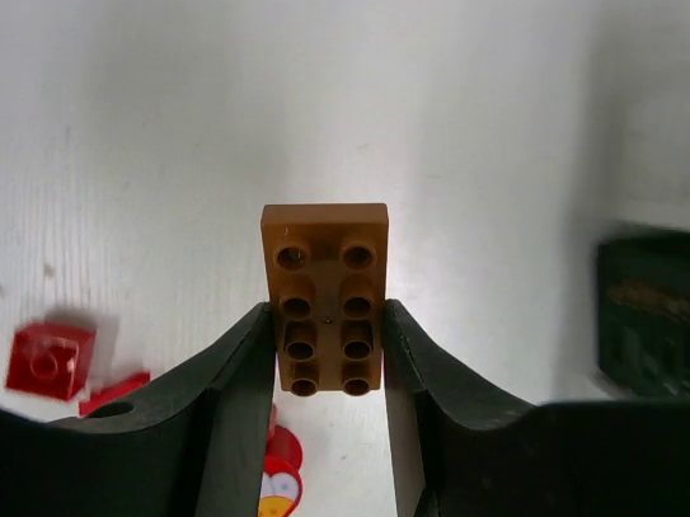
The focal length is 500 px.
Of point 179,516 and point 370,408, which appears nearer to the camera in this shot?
point 179,516

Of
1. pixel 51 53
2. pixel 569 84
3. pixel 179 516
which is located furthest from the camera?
pixel 569 84

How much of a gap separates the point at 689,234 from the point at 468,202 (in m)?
0.124

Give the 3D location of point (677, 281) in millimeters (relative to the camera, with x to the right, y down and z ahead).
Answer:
(143, 10, 213)

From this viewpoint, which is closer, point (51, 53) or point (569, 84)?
point (51, 53)

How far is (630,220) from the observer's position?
27.8cm

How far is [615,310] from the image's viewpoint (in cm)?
26.1

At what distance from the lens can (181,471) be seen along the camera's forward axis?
0.063 metres

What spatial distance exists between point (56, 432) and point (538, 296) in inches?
10.82

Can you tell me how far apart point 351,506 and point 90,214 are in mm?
217

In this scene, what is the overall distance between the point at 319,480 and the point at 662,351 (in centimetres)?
19.1

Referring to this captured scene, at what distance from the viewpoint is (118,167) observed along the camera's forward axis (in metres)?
0.252

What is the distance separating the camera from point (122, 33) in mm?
242

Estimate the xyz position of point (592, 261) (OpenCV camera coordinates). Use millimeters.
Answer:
(139, 1, 279)

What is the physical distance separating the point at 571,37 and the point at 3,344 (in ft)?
1.114

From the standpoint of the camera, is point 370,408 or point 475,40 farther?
point 370,408

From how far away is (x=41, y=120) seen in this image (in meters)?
0.246

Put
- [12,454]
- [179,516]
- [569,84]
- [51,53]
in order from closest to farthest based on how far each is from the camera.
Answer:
[12,454] → [179,516] → [51,53] → [569,84]

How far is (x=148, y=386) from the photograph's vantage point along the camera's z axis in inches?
3.43

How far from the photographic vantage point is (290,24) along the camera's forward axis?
24.8cm

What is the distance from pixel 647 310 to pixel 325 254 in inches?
7.23

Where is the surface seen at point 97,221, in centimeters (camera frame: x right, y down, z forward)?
(-12.7, -1.9, 25.6)

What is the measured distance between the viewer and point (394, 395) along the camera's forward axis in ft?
0.367
